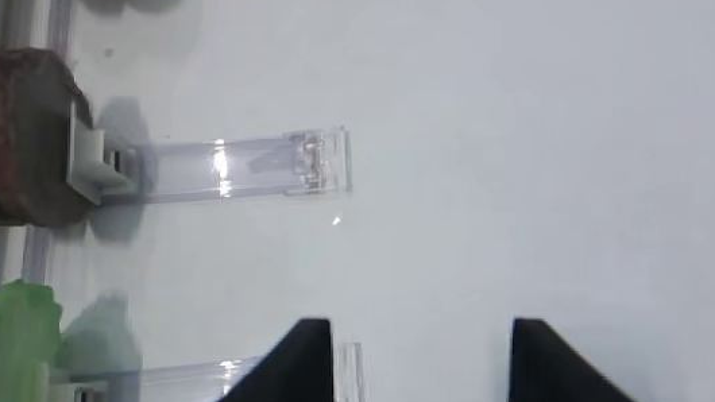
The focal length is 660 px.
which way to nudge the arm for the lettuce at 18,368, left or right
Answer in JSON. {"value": "left"}
